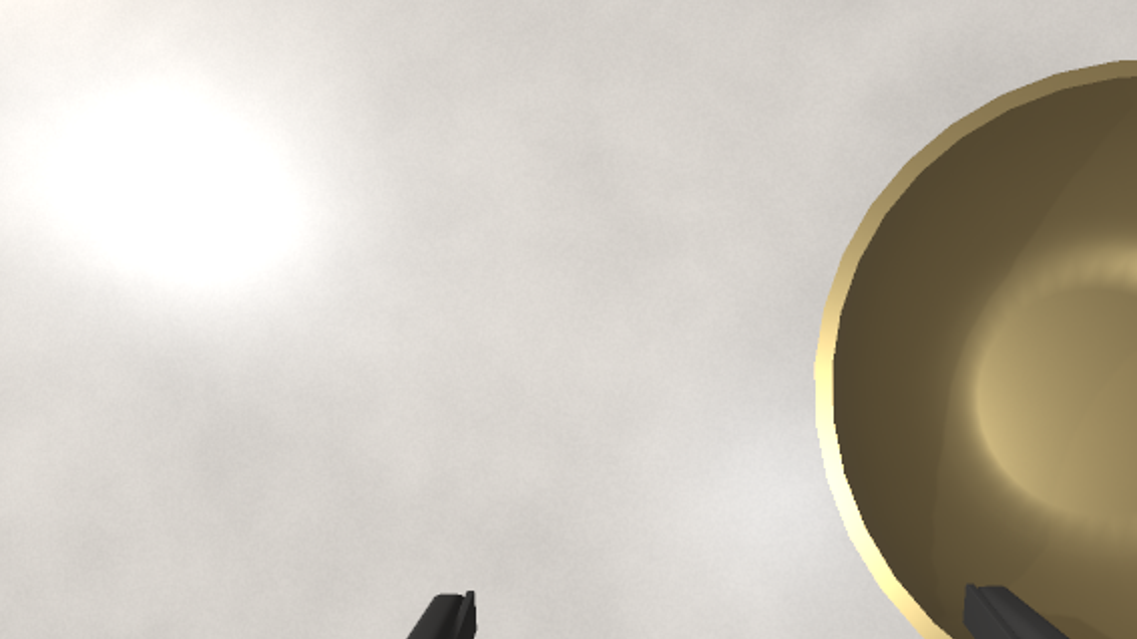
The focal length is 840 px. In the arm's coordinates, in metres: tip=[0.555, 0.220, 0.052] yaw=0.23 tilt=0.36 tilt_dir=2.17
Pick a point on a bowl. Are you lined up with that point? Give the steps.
Bowl: at (1079, 378)
Going straight down, the gripper lands at: (725, 574)
Gap right in the image ≈ 0.072 m
Gap up in the image ≈ 0.040 m
Image right, in the arm's axes = (cos(yaw), sin(yaw)) = (cos(0.23), sin(0.23)) = (0.974, 0.228)
Image up, in the arm's axes = (-sin(yaw), cos(yaw)) = (-0.228, 0.974)
Move = gap right × image right + gap up × image up = 0.072 × (0.974, 0.228) + 0.040 × (-0.228, 0.974) = (0.061, 0.055) m
Target = tip + move = (0.555, 0.220) + (0.061, 0.055) = (0.616, 0.275) m
Length of the move = √(0.061² + 0.055²) = 0.082 m
Lined up (within 0.02 m)? 0.082 ≥ 0.02, so no
